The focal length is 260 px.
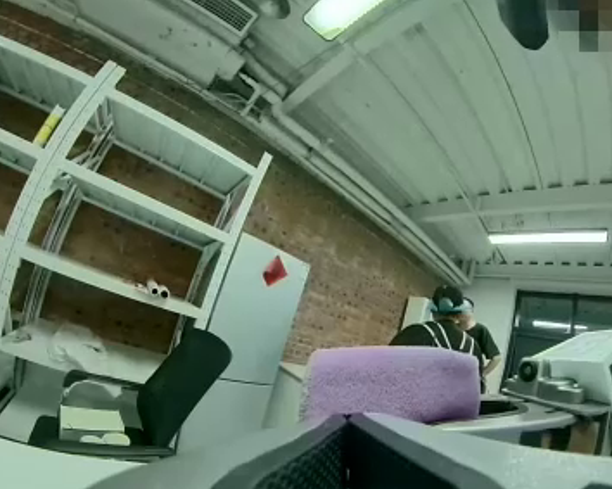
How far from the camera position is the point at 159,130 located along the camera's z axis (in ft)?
4.450

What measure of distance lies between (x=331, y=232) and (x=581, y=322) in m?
3.859

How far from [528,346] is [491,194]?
2.554 metres

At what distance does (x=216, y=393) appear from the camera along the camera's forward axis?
1346 millimetres

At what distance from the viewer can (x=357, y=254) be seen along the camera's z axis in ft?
9.541

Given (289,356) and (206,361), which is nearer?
(206,361)

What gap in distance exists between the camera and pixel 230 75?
1.768 meters

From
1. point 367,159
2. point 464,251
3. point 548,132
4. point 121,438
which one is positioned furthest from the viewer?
point 464,251

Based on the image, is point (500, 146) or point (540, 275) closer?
point (500, 146)

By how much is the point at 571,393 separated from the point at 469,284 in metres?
4.331

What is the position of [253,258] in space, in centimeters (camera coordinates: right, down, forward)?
(-31.1, 7.8, 154.4)

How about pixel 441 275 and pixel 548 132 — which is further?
pixel 441 275

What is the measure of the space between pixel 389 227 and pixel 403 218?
311 millimetres

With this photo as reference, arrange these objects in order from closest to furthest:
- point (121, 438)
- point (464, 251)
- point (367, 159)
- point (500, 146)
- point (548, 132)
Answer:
point (121, 438) → point (548, 132) → point (500, 146) → point (367, 159) → point (464, 251)

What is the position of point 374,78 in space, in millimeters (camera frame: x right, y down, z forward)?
(469, -1251, 1788)

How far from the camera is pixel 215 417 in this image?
4.339 feet

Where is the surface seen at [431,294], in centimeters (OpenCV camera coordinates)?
(198.3, 76.4, 379.4)

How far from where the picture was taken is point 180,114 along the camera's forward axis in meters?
1.951

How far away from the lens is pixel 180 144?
1444mm

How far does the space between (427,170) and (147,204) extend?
2411mm

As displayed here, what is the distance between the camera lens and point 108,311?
154.4 centimetres

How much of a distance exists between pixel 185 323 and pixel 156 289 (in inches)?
29.35

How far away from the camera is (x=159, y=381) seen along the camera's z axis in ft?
2.969
